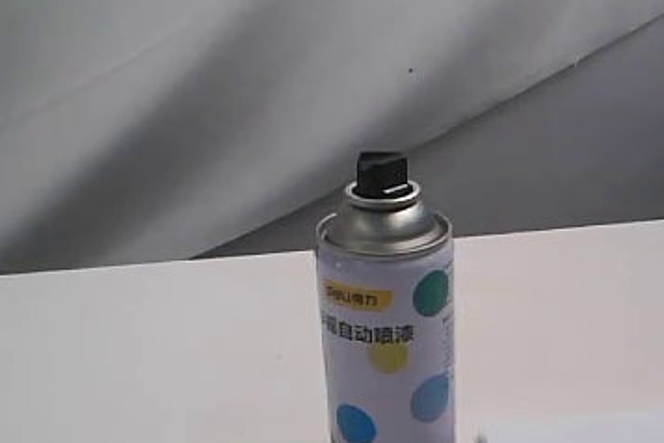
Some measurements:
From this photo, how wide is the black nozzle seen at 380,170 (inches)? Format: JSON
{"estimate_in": 0.8}
